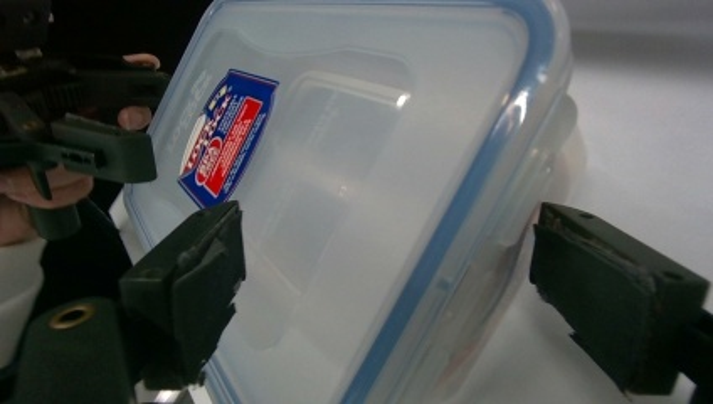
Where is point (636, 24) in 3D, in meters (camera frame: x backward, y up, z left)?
(-0.135, 0.066, -0.104)

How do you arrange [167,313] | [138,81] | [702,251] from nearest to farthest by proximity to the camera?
[167,313], [702,251], [138,81]

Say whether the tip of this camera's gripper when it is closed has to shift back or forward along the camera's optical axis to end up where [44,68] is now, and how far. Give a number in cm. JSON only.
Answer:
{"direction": "forward", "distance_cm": 8.4}

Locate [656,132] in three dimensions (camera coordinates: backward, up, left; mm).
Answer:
(-118, 23, -98)

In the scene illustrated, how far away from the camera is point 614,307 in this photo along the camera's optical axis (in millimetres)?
68

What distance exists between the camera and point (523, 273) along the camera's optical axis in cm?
12.5

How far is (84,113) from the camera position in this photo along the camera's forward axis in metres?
0.210

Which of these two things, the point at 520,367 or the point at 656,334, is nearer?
the point at 656,334

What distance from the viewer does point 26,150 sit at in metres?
0.155

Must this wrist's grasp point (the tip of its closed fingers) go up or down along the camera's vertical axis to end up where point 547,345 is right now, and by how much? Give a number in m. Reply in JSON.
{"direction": "down", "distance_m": 0.039}

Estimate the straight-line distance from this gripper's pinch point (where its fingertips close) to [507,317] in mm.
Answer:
55

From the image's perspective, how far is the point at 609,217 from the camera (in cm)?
11.7

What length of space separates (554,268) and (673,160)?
6.7cm

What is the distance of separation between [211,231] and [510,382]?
0.103 m

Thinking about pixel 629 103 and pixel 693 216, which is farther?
pixel 629 103

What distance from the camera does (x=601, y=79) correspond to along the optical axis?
0.135 metres

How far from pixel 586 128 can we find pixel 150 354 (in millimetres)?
147

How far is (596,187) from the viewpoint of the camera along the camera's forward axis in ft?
0.401

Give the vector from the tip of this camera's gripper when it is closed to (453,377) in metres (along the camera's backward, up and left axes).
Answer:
(-0.014, -0.055, -0.025)

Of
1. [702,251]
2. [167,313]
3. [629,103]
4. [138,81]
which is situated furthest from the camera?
[138,81]

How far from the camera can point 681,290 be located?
0.059 meters

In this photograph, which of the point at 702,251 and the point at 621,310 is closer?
the point at 621,310

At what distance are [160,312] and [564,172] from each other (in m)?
0.131

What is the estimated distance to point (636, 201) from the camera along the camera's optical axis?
114 mm

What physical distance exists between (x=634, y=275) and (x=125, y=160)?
176mm

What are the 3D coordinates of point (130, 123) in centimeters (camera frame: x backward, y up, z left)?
(-21.5, 4.6, 13.3)

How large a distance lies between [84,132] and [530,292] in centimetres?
18.5
